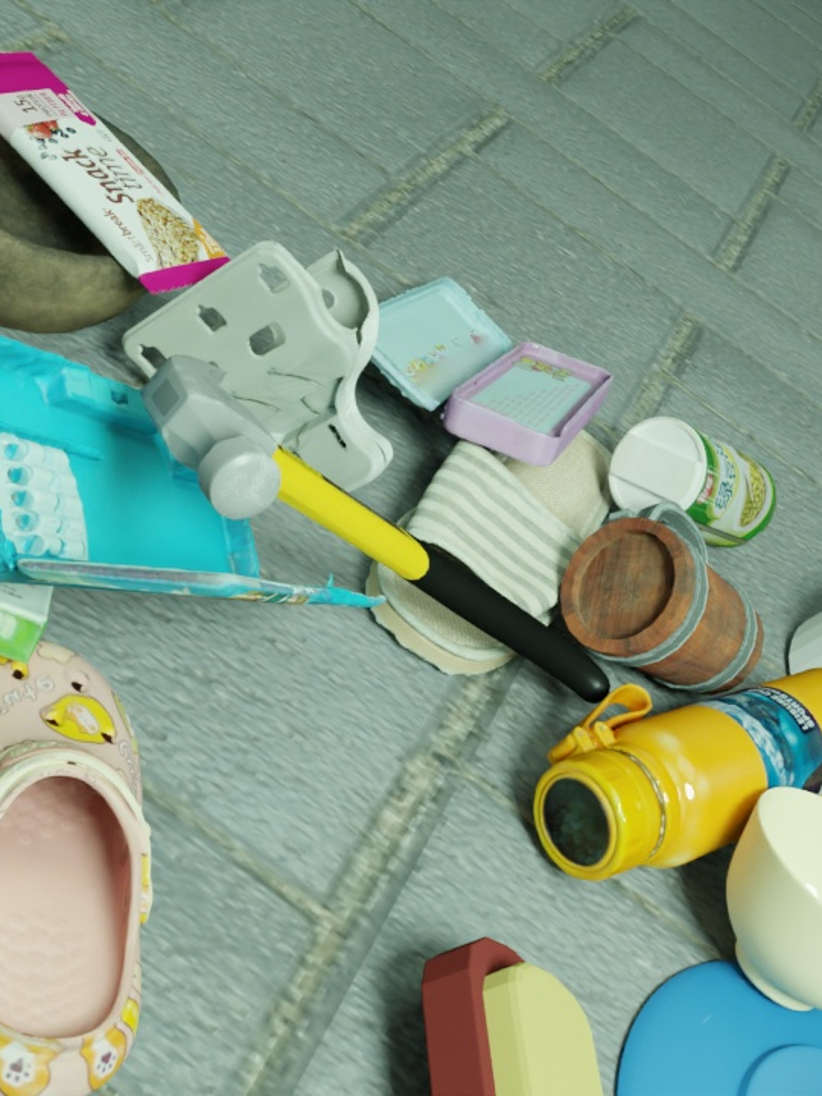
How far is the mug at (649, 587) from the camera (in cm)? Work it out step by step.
Edge pixels: (561, 613), (757, 614)
Real size across the view ~ 11.4 cm
Size in pixels = sqrt((757 - 561)**2 + (614 - 613)**2) = 196 px
Focal length ~ 1400 px
Depth = focal length * real size / size in pixels = 1400 * 11.4 / 196 = 81.4 cm
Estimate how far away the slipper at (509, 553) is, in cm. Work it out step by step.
Edge pixels: (586, 432), (439, 670)
Real size across the view ~ 16.9 cm
Size in pixels = sqrt((586 - 439)**2 + (670 - 432)**2) = 280 px
Depth = focal length * real size / size in pixels = 1400 * 16.9 / 280 = 84.5 cm
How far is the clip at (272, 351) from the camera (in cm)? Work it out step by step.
Edge pixels: (138, 321), (388, 465)
Real size across the view ~ 16.1 cm
Size in pixels = sqrt((388 - 138)**2 + (465 - 321)**2) = 289 px
Depth = focal length * real size / size in pixels = 1400 * 16.1 / 289 = 78.0 cm
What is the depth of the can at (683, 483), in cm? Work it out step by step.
Edge pixels: (612, 451), (772, 513)
Real size across the view ~ 11.3 cm
Size in pixels = sqrt((772 - 612)**2 + (513 - 451)**2) = 172 px
Depth = focal length * real size / size in pixels = 1400 * 11.3 / 172 = 92.0 cm
